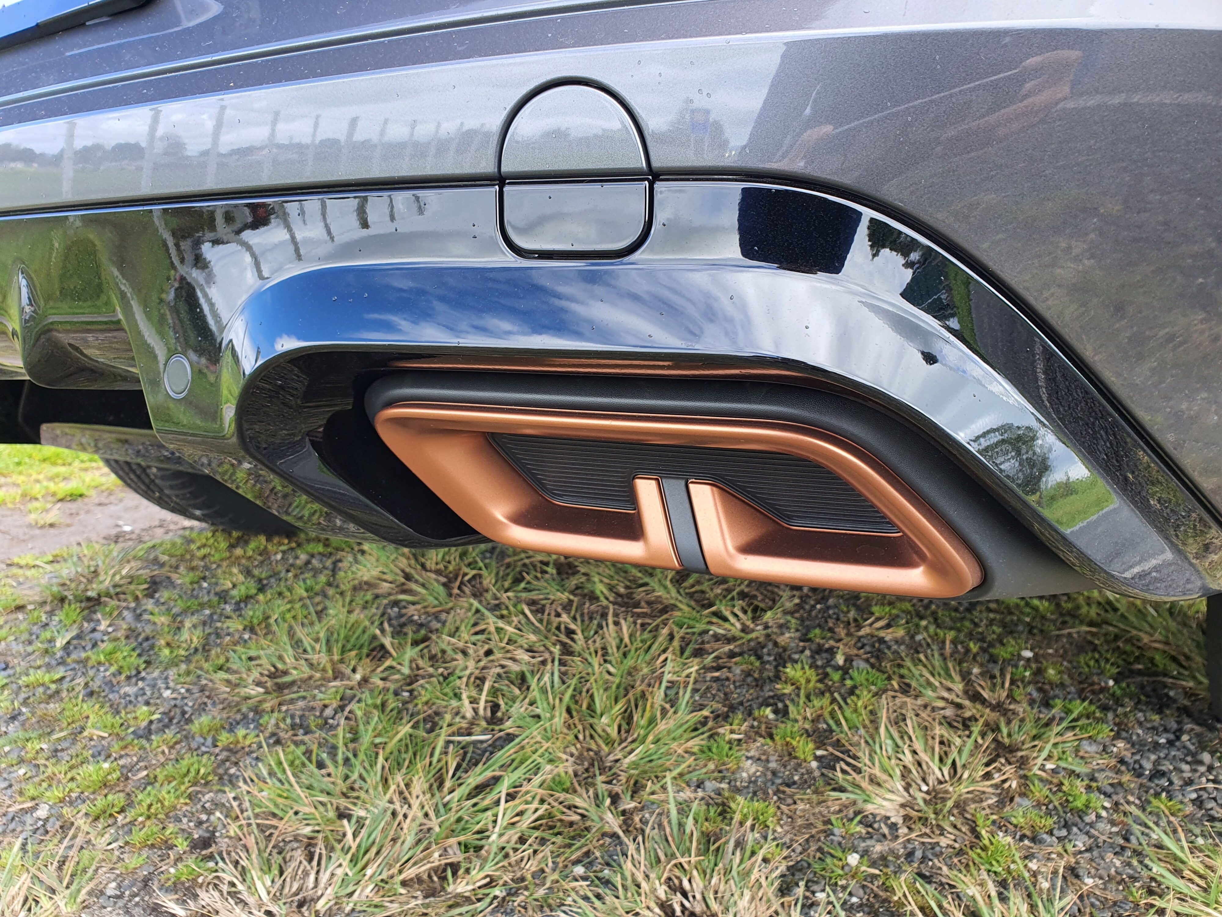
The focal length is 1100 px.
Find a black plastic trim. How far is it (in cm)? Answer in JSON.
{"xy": [790, 405], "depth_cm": 46.8}
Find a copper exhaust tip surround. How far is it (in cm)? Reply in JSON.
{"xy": [654, 520], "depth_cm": 53.5}
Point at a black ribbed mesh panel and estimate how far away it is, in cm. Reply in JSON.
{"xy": [691, 462], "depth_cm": 52.6}
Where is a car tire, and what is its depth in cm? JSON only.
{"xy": [198, 498], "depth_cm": 101.3}
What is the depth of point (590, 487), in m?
0.578
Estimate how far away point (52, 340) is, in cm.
59.2
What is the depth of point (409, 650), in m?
0.861
